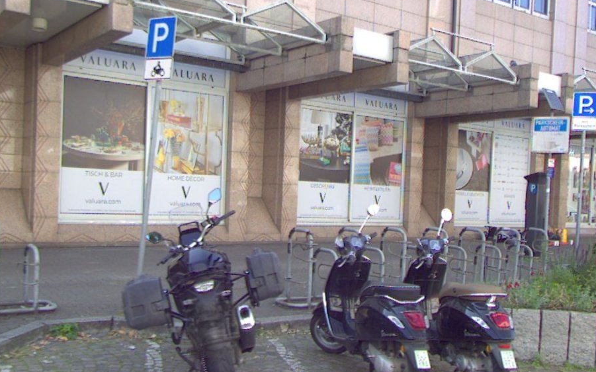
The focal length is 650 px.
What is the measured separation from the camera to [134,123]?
1261cm

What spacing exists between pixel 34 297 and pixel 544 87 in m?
11.8

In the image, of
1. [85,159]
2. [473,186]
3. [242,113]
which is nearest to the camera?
[85,159]

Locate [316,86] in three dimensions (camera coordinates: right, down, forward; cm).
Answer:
(36, -199, 1365)

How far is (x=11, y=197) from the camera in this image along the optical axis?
11433mm

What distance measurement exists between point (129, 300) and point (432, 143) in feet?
48.3

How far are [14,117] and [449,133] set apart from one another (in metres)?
11.2

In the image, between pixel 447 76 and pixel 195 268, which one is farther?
pixel 447 76

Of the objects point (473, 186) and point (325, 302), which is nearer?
point (325, 302)

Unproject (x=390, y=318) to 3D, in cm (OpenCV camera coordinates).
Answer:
(70, 98, 502)

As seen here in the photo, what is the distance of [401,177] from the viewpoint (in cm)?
1704

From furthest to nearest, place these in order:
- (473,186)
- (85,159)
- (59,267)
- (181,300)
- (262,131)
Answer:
(473,186)
(262,131)
(85,159)
(59,267)
(181,300)

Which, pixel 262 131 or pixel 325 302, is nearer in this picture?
pixel 325 302

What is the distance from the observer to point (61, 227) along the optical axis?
37.7ft

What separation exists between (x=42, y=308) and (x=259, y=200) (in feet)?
27.7

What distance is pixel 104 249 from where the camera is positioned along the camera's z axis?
432 inches

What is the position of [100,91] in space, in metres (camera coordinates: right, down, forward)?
(-3.73, -1.71, 12.13)

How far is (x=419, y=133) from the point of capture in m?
18.2

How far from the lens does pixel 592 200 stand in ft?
78.7

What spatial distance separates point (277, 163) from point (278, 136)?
583mm

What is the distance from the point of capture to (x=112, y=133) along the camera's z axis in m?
12.3

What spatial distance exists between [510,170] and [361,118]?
622 centimetres

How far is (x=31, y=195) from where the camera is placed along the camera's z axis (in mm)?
11153
